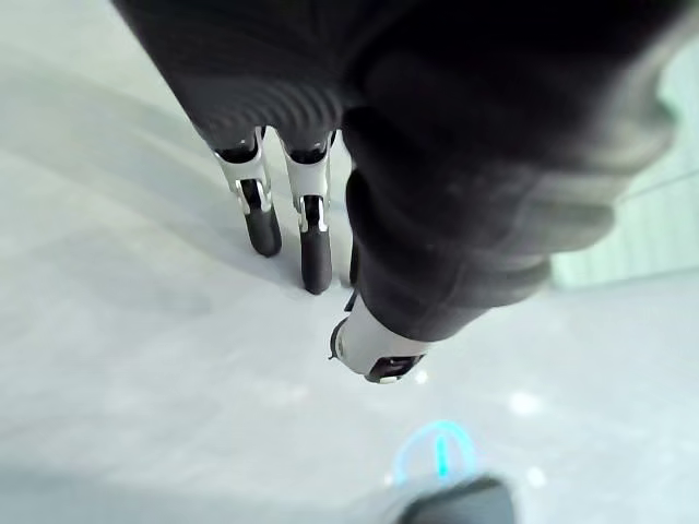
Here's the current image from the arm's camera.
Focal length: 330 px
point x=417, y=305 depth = 0.066 metres
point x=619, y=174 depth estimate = 0.055 metres
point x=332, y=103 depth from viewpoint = 0.071 metres
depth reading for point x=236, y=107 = 0.078 metres
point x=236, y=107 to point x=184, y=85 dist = 0.011 metres
